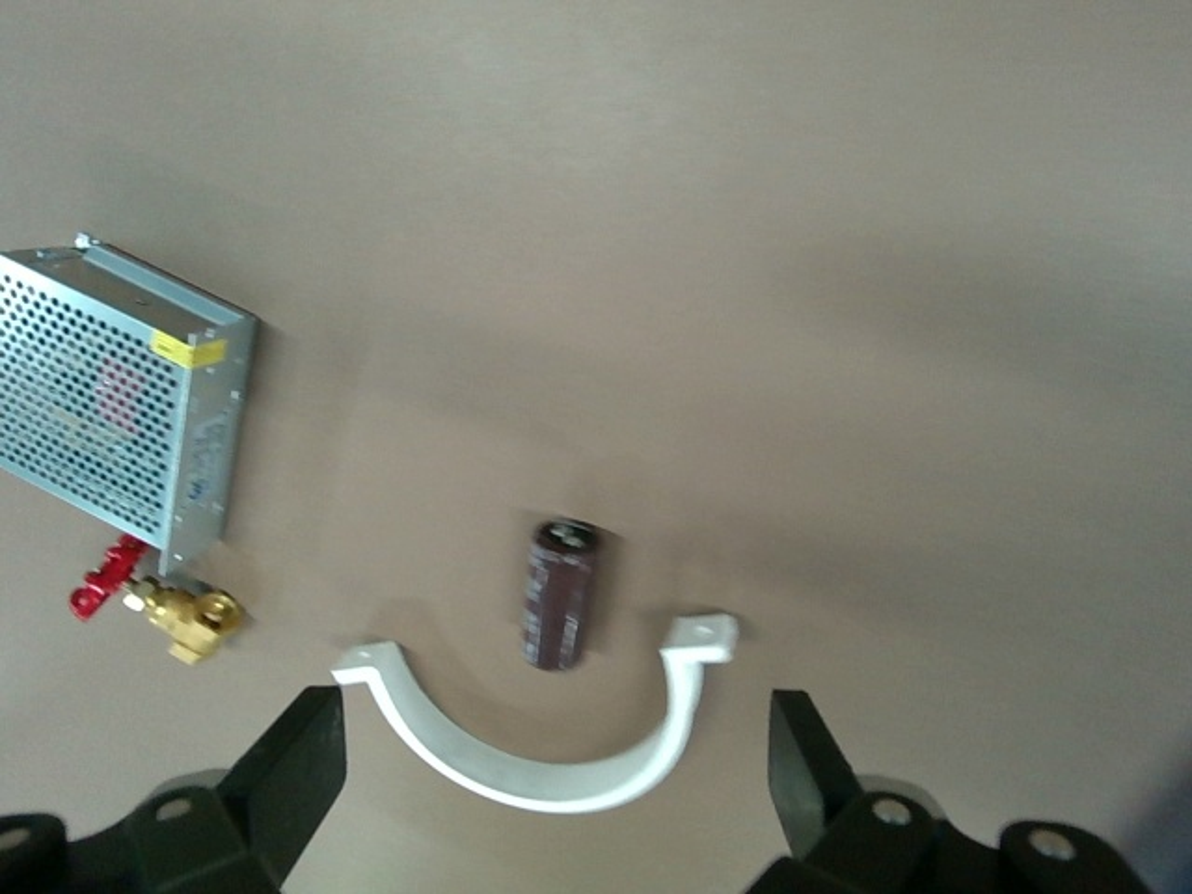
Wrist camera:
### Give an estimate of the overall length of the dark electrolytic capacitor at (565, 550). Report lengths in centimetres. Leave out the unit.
6.6

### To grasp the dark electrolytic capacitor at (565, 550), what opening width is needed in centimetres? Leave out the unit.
2.7

